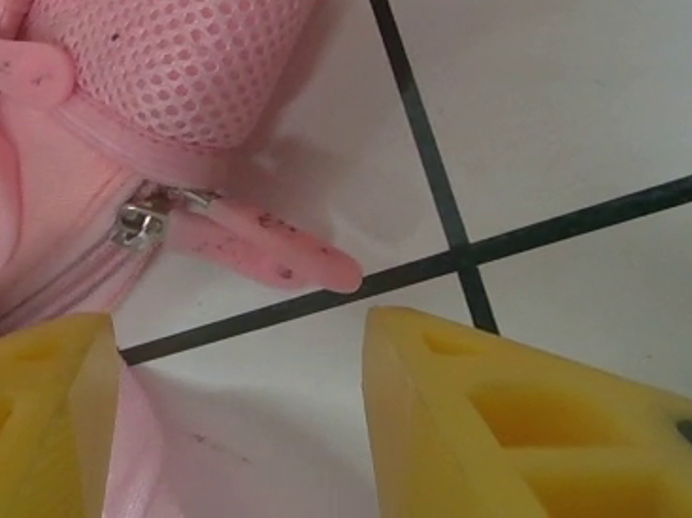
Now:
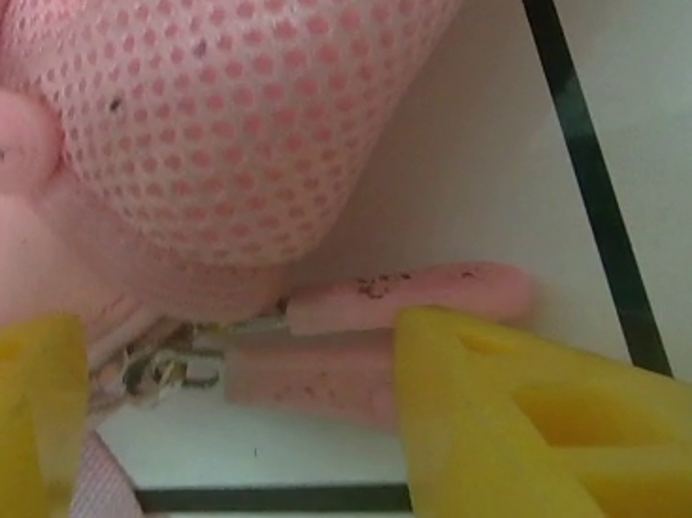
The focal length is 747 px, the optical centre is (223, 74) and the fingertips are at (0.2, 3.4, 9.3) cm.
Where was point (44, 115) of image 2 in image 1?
[66, 57]
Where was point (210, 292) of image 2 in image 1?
[176, 164]
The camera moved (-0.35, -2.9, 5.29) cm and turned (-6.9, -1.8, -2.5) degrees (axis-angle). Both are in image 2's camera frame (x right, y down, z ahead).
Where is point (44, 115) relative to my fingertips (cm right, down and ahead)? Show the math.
In image 1: (66, 57)
Lens distortion: small
Without the rotation = (66, 57) rotated by (6.9, 1.8, 2.5) degrees = (92, -40)
Disparity in y = -40 - 115 = -155 px
Pixels from centre = -40 - 74 = -114 px
Depth = (focal length × move down - pixels from centre × move ahead) / disparity = (747 × (-2.9) - (-114) × 5.29) / (-155) = (-2166.3 - (-603.06)) / (-155) = -1563.24 / (-155) = 10.1 cm
Right of the camera = (x - centre x) × depth / focal length = (44 - 223) × 10.1 / 747 = -2.4 cm
Down from the camera = (y - centre y) × depth / focal length = (115 - 74) × 10.1 / 747 = 0.6 cm
From the fingertips = (right, down, depth) - fingertips = (-2.4, 0.6, 10.1) - (0.2, 3.4, 9.3) = (-2.6, -2.8, 0.8) cm
Between the fingers? no
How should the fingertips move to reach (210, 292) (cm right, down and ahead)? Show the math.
In image 1: (176, 164)
Lens distortion: small
Without the rotation = (176, 164) rotated by (6.9, 1.8, 2.5) degrees = (198, 72)
Disparity in y = 72 - 292 = -220 px
Pixels from centre = 72 - 74 = -2 px
Depth = (focal length × move down - pixels from centre × move ahead) / disparity = (747 × (-2.9) - (-2) × 5.29) / (-220) = (-2166.3 - (-10.58)) / (-220) = -2155.72 / (-220) = 9.8 cm
Right of the camera = (x - centre x) × depth / focal length = (210 - 223) × 9.8 / 747 = -0.2 cm
Down from the camera = (y - centre y) × depth / focal length = (292 - 74) × 9.8 / 747 = 2.9 cm
From the fingertips = (right, down, depth) - fingertips = (-0.2, 2.9, 9.8) - (0.2, 3.4, 9.3) = (-0.4, -0.5, 0.5) cm
Between the fingers? maybe
